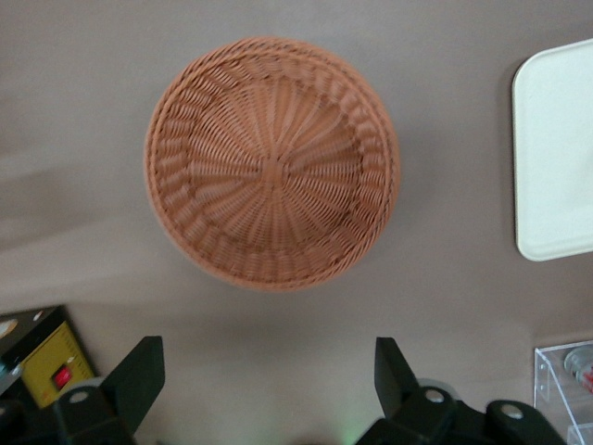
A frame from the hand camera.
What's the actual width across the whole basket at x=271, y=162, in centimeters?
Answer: 28.8
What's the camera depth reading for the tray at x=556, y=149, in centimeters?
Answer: 44.5
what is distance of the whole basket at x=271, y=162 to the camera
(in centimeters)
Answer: 44.6
